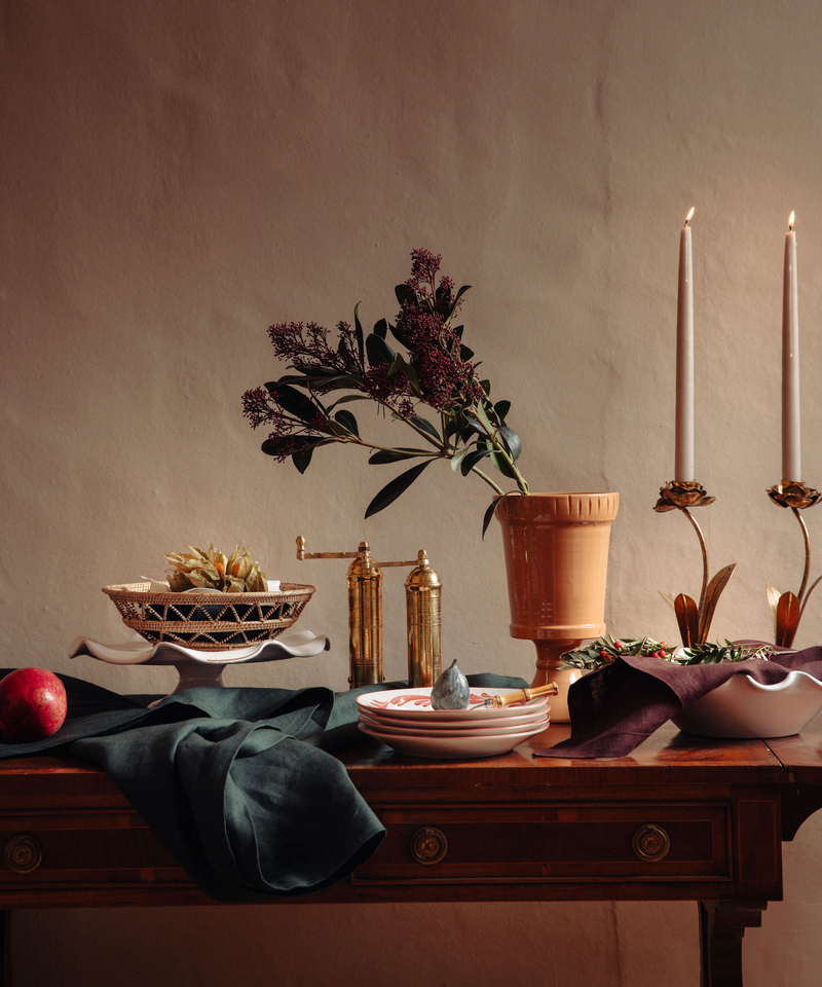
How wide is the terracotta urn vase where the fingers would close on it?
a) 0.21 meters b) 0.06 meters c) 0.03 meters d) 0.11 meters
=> d
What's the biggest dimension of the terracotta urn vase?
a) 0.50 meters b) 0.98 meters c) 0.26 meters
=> c
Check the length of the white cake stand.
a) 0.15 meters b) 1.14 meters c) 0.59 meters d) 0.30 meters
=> d
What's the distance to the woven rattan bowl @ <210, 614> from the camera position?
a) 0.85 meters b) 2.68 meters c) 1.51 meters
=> c
